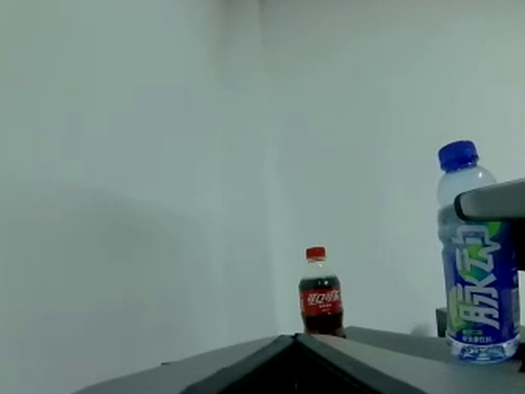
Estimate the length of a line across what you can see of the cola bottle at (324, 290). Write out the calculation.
True span ≈ 5.9 cm
Endpoints: (299, 290), (341, 290)
Span in pixels = 341 − 299 = 42 px
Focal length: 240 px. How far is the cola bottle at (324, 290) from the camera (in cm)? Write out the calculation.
Distance from the camera = focal length × true span ÷ span in pixels = 240 × 5.9 ÷ 42 = 33.7 cm
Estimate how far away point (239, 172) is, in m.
0.69
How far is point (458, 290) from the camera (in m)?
0.20
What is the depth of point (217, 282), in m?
0.61
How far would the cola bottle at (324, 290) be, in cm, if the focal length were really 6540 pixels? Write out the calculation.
Distance from the camera = focal length × true span ÷ span in pixels = 6540 × 5.9 ÷ 42 = 918.7 cm
